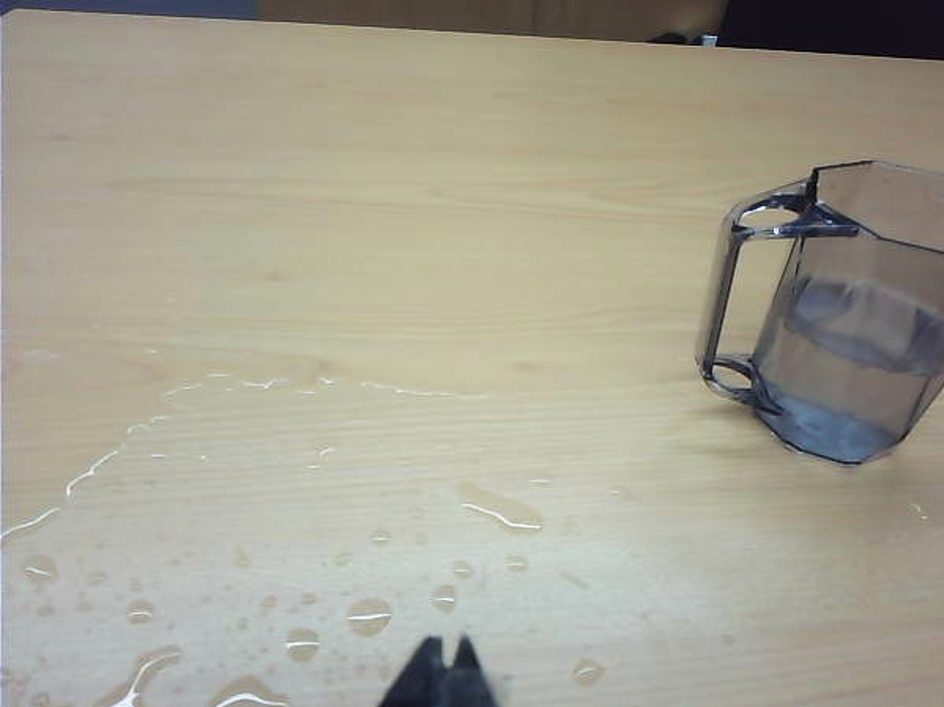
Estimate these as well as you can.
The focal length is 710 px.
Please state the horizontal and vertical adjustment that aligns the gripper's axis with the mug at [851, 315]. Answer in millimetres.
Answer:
128 to the right; 26 down
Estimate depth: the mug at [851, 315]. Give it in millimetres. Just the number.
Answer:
259
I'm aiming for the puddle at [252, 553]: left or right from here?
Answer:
left
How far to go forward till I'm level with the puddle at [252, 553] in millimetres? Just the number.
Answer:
120
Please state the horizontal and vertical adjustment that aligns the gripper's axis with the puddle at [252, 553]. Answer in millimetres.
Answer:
82 to the left; 91 down
